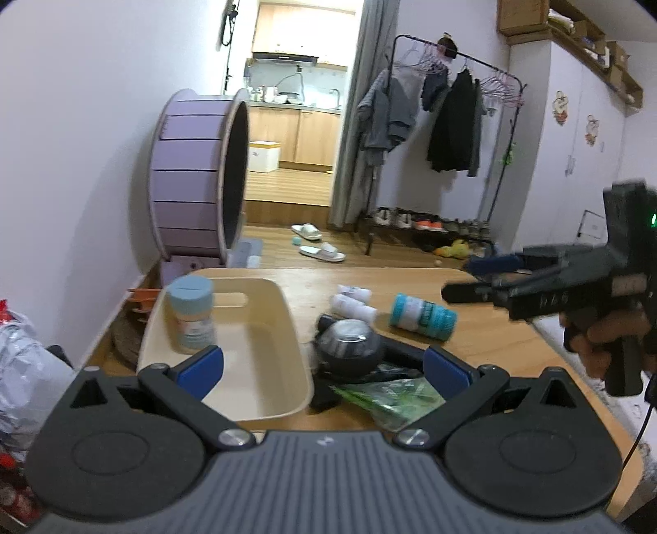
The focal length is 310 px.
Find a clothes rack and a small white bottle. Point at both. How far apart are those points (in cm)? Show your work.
Clothes rack: at (402, 36), depth ≈ 143.4 cm
Small white bottle: at (359, 293), depth ≈ 44.7 cm
Offset across the image ≈ 158.7 cm
Depth offset = 143.4 - 44.7 = 98.7 cm
Straight-line distance = √(offset across the image² + depth offset²) = √(158.7² + 98.7²) = 186.9 cm
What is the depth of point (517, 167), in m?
1.773
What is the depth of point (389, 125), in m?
1.610
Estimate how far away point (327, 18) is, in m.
2.691
